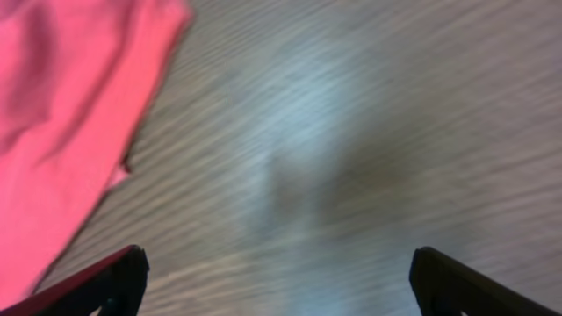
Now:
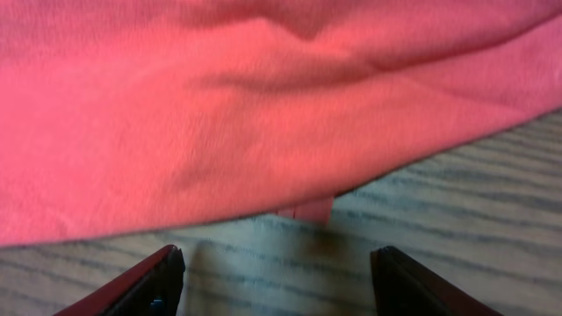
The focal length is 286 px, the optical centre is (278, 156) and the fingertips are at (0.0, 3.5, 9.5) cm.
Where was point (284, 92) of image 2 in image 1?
[64, 146]
